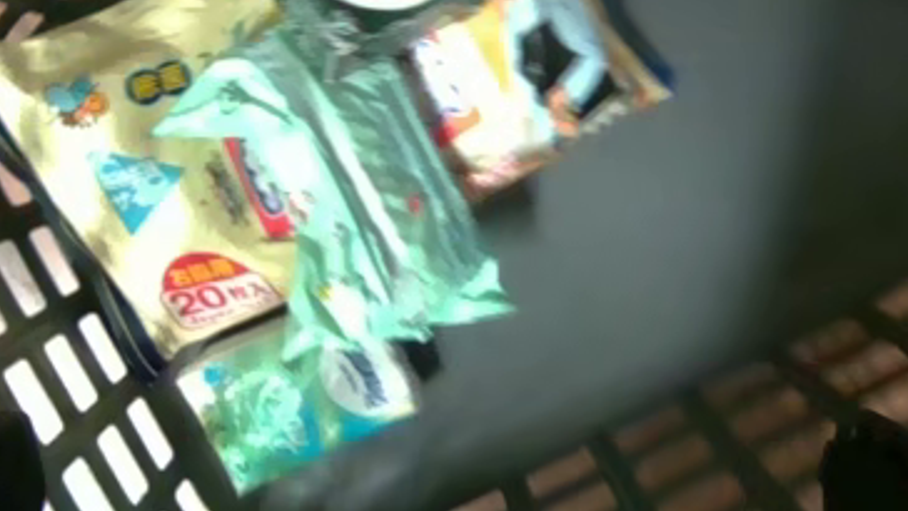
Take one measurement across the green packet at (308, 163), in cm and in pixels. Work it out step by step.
Actual size: about 9.6 cm
Endpoints: (250, 46), (397, 340)
Size in pixels = sqrt((397 - 250)^2 + (340 - 46)^2) = 329 px
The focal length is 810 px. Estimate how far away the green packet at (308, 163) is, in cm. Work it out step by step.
Distance from the camera = focal length * actual size / size in pixels = 810 * 9.6 / 329 = 23.6 cm
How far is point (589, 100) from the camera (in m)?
0.277
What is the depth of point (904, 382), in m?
0.259
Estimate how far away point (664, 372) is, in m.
0.309
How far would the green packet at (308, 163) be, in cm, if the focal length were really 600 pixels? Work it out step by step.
Distance from the camera = focal length * actual size / size in pixels = 600 * 9.6 / 329 = 17.5 cm
